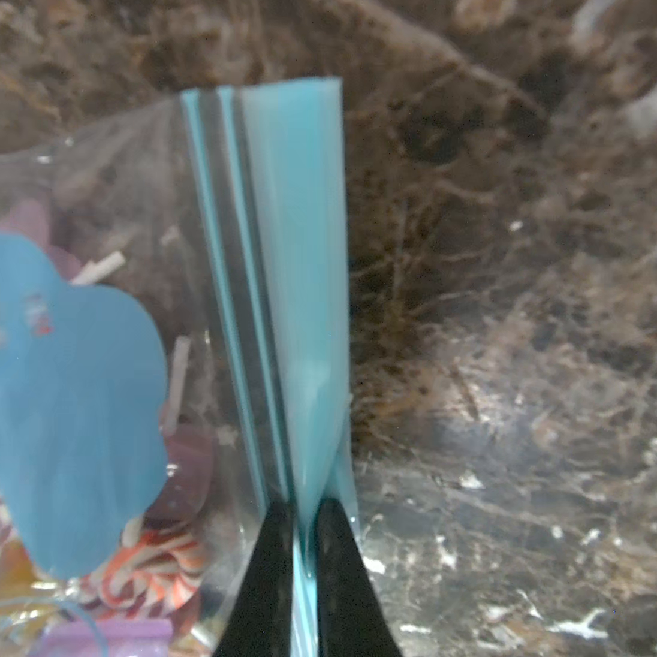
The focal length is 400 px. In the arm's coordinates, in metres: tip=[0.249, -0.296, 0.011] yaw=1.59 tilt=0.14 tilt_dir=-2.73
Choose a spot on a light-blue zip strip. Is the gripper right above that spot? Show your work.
Light-blue zip strip: pixel (189, 96)
Spot straight below the gripper: (301, 519)
Gap right in the picture ≈ -0.018 m
Gap up in the picture ≈ 0.086 m
Picture right, in the arm's axes = (cos(yaw), sin(yaw)) = (cos(1.59), sin(1.59)) = (-0.019, 1.000)
Picture up, in the arm's axes = (-sin(yaw), cos(yaw)) = (-1.000, -0.019)
Move = gap right × picture right + gap up × picture up = -0.018 × (-0.019, 1.000) + 0.086 × (-1.000, -0.019) = (-0.086, -0.020) m
New position = tip + move = (0.249, -0.296) + (-0.086, -0.020) = (0.163, -0.316) m
Length of the move = √((-0.086)² + (-0.020)²) = 0.088 m
Lined up (within 0.02 m)? 0.088 ≥ 0.02, so no
